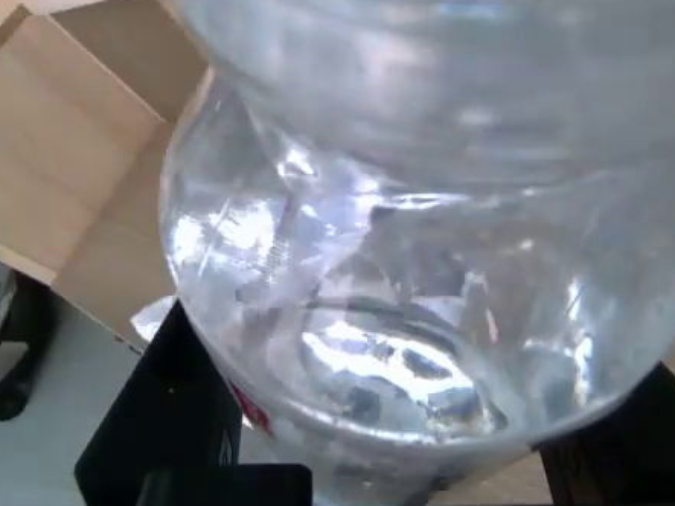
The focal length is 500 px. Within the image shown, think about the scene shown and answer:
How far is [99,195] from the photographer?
0.78m

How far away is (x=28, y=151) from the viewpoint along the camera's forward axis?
0.69 metres

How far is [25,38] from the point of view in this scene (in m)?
0.66

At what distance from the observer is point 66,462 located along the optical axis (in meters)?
1.51

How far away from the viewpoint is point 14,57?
653 mm
